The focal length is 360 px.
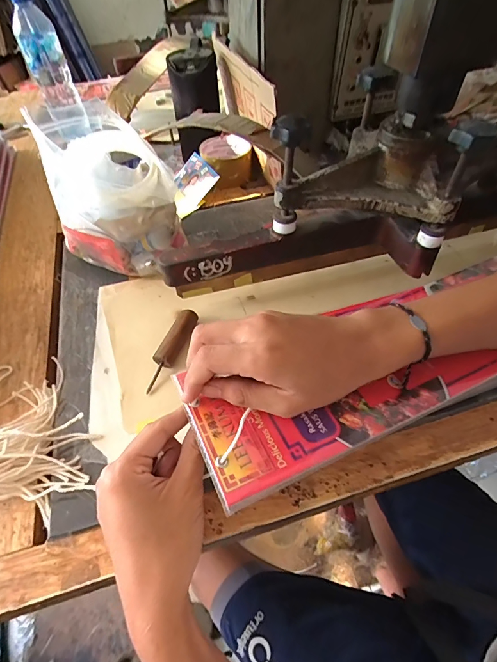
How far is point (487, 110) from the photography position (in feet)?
2.51

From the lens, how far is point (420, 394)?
27.7cm

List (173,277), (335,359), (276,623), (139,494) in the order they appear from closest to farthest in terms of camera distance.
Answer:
(139,494) → (335,359) → (173,277) → (276,623)

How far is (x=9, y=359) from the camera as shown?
0.37 meters

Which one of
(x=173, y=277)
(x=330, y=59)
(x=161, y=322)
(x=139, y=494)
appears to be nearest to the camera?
(x=139, y=494)

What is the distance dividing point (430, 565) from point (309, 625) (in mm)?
193

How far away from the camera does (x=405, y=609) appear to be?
48.1 centimetres

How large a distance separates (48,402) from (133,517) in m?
0.17

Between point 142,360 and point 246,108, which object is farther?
point 246,108

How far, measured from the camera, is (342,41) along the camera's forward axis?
477 millimetres

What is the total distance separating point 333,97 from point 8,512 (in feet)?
2.12

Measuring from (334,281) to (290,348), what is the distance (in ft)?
0.70

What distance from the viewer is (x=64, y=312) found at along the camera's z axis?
41.2 cm

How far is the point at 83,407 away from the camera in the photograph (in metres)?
0.33

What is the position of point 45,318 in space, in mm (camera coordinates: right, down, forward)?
(-238, -15, 413)

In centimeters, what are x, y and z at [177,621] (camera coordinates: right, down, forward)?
(-4.0, 16.5, 20.2)

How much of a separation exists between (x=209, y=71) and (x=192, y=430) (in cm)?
54.3

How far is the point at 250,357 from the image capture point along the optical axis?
0.748ft

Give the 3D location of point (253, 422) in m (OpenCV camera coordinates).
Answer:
(0.004, 0.066, 0.258)

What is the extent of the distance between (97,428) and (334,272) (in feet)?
0.99

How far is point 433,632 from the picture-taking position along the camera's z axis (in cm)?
43.2

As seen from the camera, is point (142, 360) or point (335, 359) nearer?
point (335, 359)
